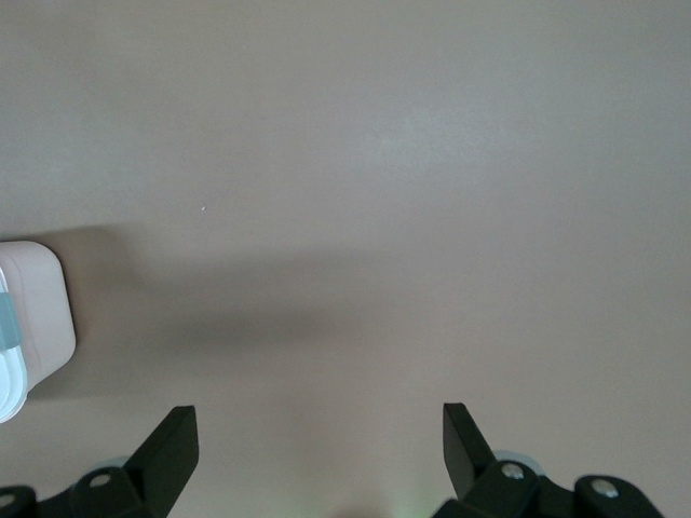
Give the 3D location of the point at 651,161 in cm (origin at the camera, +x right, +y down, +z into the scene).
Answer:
(40.9, -13.4, 55.8)

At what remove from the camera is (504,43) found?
0.541 metres

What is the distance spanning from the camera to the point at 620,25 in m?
0.532

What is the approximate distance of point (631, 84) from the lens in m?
0.543

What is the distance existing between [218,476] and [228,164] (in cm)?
49.2

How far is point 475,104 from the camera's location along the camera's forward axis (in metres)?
0.556

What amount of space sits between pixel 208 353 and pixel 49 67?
1.505ft

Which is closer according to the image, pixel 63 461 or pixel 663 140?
pixel 663 140

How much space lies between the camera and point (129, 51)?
22.17 inches

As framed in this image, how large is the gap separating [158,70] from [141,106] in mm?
53

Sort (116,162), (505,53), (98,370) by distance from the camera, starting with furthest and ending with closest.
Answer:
(98,370) > (116,162) > (505,53)

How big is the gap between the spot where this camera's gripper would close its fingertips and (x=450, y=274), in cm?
46.2

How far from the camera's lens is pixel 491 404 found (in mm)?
628

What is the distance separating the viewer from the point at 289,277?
1.994 feet

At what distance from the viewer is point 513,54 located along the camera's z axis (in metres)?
0.543

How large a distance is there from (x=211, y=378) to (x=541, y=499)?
0.610 m

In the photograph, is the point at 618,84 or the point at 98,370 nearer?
the point at 618,84

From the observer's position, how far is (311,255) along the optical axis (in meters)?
0.601

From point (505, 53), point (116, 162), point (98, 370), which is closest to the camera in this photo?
point (505, 53)

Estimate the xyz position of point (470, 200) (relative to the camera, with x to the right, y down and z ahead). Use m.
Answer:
(0.169, -0.084, 0.578)

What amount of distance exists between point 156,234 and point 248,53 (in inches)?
11.25

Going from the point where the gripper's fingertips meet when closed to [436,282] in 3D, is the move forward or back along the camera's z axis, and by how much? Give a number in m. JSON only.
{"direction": "forward", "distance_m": 0.436}

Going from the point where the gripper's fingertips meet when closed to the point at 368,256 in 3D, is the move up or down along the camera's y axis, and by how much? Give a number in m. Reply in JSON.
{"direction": "up", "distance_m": 0.066}

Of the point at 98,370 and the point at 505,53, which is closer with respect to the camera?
the point at 505,53

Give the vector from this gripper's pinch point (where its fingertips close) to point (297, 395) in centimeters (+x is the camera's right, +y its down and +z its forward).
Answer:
(-6.7, 14.7, 47.5)

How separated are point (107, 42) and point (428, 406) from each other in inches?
27.11

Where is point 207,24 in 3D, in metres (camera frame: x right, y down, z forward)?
(-0.187, -0.316, 0.553)
